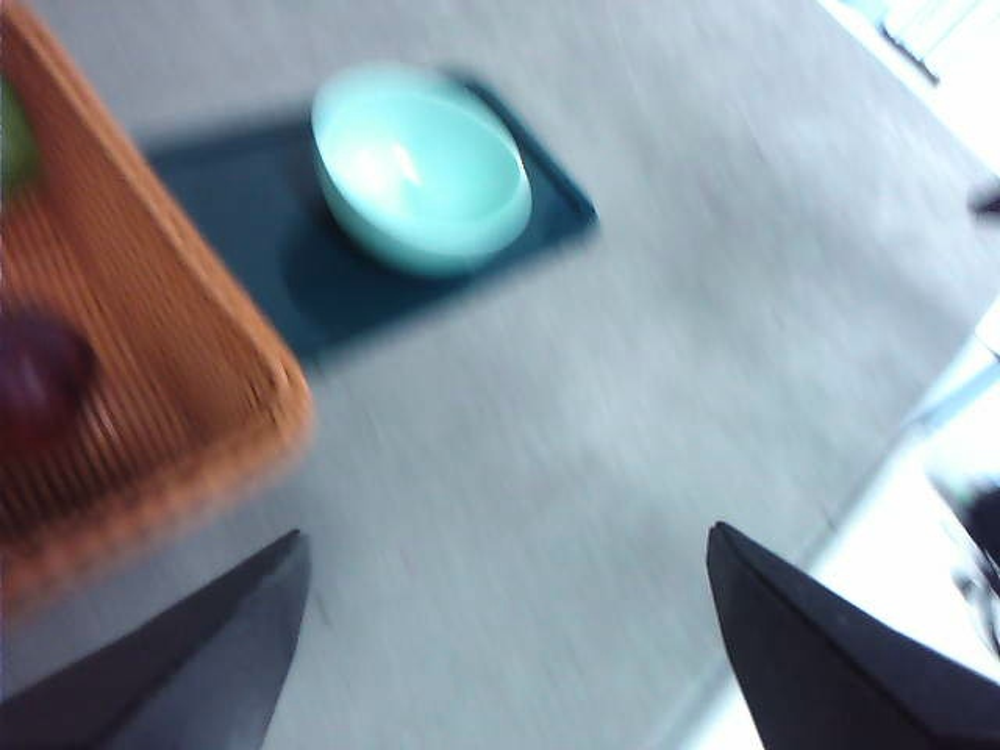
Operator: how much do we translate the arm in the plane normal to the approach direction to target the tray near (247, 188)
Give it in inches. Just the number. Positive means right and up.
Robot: (-6.0, +1.1)
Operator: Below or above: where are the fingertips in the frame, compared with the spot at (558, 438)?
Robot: Below.
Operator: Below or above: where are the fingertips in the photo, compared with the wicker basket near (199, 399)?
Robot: Below.
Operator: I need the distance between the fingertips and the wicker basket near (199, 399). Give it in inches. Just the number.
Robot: 9.4
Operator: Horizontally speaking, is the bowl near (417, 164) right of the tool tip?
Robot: No.
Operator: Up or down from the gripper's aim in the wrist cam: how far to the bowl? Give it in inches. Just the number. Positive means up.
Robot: +1.5
